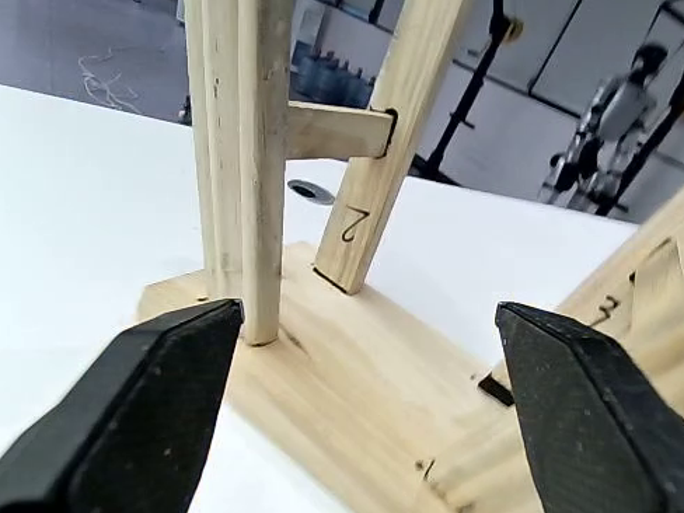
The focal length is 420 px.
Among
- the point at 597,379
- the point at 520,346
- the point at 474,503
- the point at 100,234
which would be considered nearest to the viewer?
the point at 597,379

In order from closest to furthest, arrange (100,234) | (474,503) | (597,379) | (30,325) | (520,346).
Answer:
(597,379), (520,346), (474,503), (30,325), (100,234)

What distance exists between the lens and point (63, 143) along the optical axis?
39.6 cm

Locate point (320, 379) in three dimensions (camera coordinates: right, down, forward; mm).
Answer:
(-12, 69, 237)

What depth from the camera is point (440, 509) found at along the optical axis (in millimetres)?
189

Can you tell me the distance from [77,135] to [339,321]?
312mm

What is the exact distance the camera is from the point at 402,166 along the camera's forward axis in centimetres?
27.1

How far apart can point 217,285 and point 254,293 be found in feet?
0.07

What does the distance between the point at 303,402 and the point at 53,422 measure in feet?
0.56

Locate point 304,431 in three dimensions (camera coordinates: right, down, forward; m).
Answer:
(-0.018, 0.086, 0.208)

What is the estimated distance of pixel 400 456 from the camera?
0.682 ft

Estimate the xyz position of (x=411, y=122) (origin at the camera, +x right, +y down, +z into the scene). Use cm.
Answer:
(4.1, -7.9, 25.3)

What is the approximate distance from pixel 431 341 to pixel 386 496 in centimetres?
13.6

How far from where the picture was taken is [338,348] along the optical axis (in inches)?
10.41

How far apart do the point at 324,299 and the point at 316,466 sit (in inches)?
5.08

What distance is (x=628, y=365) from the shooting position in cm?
6.2

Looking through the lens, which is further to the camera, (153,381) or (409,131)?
(409,131)

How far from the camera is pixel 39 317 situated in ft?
0.77

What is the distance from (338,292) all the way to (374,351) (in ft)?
0.21

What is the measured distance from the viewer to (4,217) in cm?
29.1

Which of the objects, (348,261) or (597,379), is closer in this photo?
(597,379)

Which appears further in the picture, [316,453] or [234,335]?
[316,453]

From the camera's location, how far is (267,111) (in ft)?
0.57
